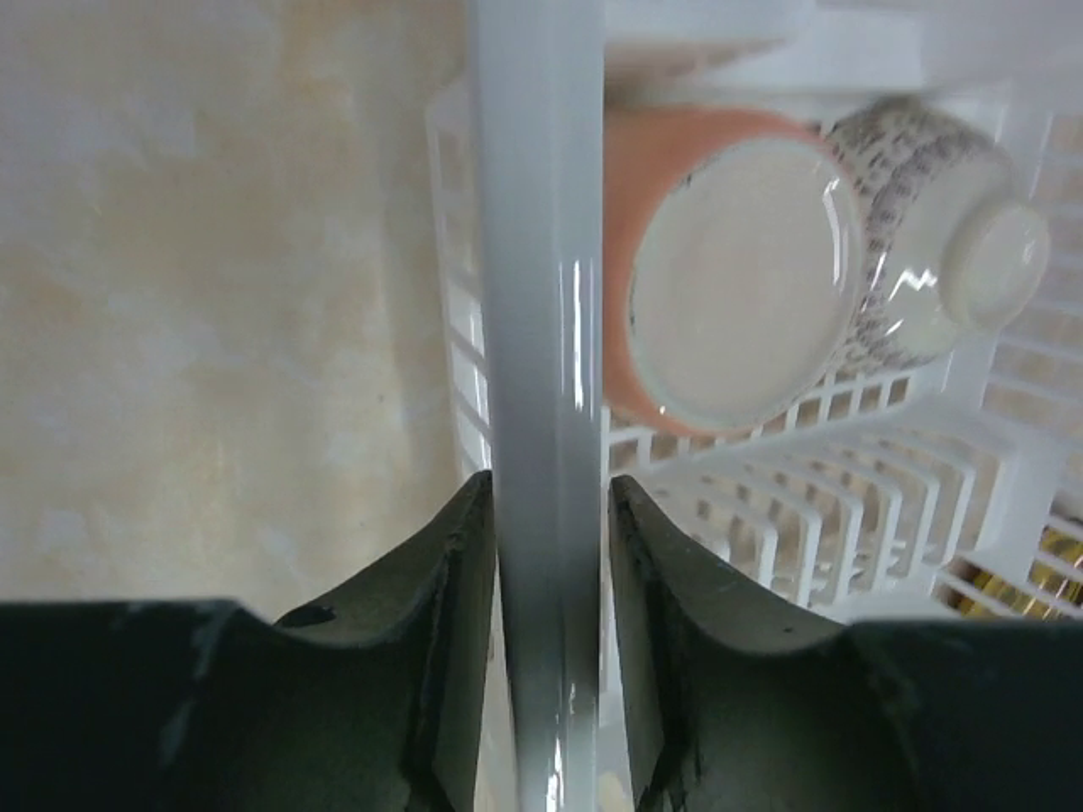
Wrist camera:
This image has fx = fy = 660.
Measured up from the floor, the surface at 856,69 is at 4.6 cm.
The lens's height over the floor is 22.7 cm.
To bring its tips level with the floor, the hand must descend 10.7 cm.
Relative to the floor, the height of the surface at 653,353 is 10.2 cm.
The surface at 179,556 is 0.0 cm above the floor.
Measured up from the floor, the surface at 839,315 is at 10.2 cm.
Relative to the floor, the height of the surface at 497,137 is 13.6 cm.
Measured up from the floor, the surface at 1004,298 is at 7.1 cm.
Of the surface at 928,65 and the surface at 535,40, the surface at 535,40 is higher.
